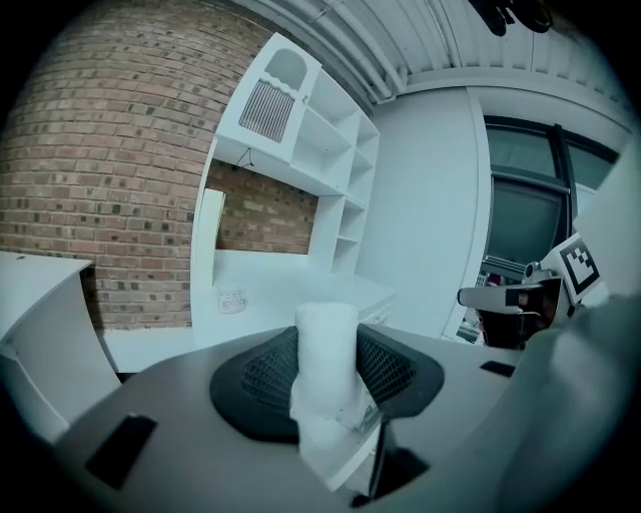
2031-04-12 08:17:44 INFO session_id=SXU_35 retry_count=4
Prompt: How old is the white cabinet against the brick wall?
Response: The photo can't show how old the cabinet is.

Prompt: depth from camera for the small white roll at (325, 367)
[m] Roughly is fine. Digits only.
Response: 0.08

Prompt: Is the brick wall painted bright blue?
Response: No, it's reddish-brown.

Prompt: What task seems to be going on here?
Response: Holding or moving a white roll

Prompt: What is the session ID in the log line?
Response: SXU_35

